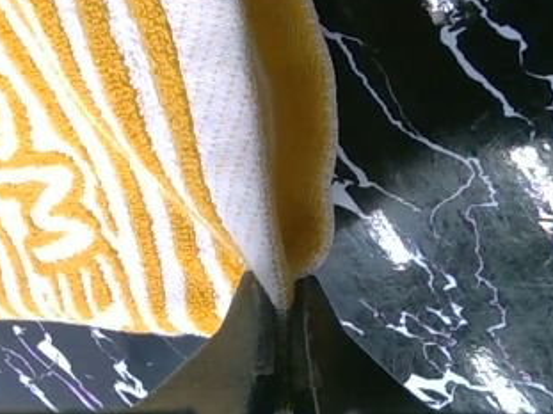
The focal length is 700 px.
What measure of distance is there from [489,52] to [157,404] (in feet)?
0.286

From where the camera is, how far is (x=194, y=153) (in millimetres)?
161

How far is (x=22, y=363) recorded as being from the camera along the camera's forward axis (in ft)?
1.074

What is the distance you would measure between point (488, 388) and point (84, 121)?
0.126 metres

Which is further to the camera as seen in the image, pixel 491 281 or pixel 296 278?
pixel 491 281

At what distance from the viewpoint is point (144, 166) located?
17.4 centimetres

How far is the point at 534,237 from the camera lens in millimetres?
148

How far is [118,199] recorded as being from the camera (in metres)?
0.188

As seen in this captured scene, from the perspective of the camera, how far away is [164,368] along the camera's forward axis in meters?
0.266

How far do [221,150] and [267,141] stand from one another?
0.014 metres

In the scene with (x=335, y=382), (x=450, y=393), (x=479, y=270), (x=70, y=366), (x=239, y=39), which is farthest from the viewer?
(x=70, y=366)

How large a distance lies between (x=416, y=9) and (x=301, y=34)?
23mm

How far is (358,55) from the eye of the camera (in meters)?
0.141

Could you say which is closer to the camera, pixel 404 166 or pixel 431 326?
pixel 404 166

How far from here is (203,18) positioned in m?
0.140

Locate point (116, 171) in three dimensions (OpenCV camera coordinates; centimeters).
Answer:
(-4.1, -0.9, 18.1)

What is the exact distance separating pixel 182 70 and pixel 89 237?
0.074 meters

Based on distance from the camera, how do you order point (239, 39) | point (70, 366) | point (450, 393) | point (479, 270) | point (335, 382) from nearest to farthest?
point (335, 382) < point (239, 39) < point (479, 270) < point (450, 393) < point (70, 366)

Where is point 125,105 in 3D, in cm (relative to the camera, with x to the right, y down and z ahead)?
(-3.5, -2.4, 16.4)

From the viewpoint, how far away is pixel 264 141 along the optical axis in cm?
14.5

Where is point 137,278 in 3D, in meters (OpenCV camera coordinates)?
(-0.040, 0.020, 0.203)

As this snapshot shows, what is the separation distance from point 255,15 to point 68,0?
1.77 inches

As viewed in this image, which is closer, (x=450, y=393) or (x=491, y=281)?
(x=491, y=281)
